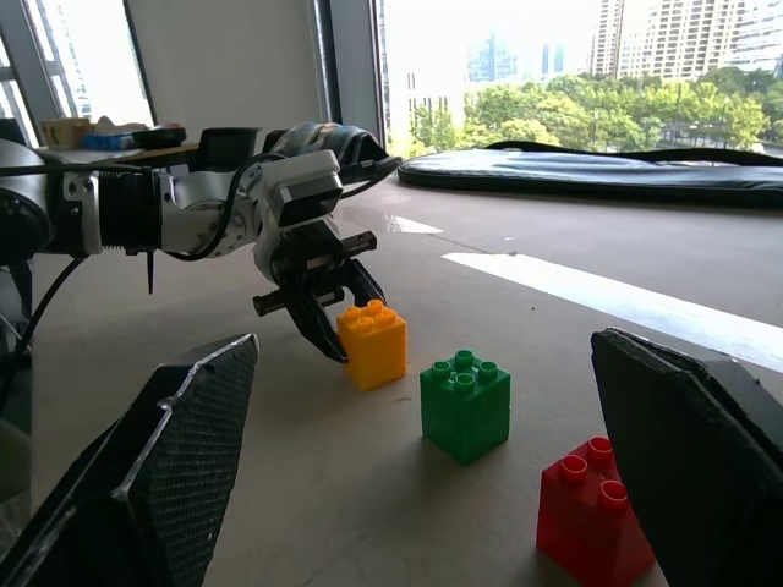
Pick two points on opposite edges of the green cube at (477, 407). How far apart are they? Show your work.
True size: about 4.1 cm
Edge pixels: (422, 407), (509, 407)
Size in the image = 509 - 422 = 87 px
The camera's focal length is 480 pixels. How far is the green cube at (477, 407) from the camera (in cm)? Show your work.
Distance from the camera = focal length * true size / size in the image = 480 * 4.1 / 87 = 22.6 cm
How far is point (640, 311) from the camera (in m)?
0.349
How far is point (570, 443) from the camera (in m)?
0.235
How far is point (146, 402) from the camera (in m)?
0.069
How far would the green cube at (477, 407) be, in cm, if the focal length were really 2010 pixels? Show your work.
Distance from the camera = focal length * true size / size in the image = 2010 * 4.1 / 87 = 94.7 cm
